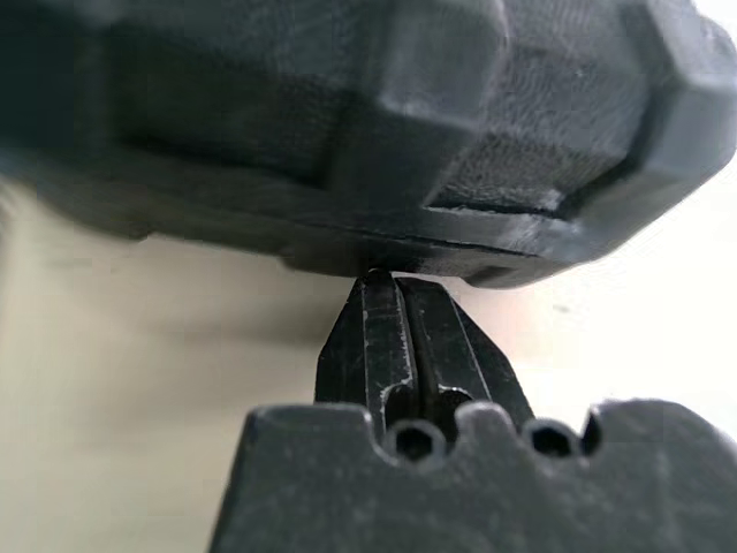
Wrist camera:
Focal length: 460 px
Straight-line distance, the point at (589,154) to the point at (714,39) in centimeters?
I'd say 2.4 centimeters.
Any idea how far the point at (441,60) is from the point at (86,143) in centimeters?
5.4 centimeters or so.
I need to know if the point at (58,141) is closer than 4.6 centimeters to the camera.
no
The point at (86,143) is how far from the camera in centimeters?
Somewhere near 6.8 centimeters.
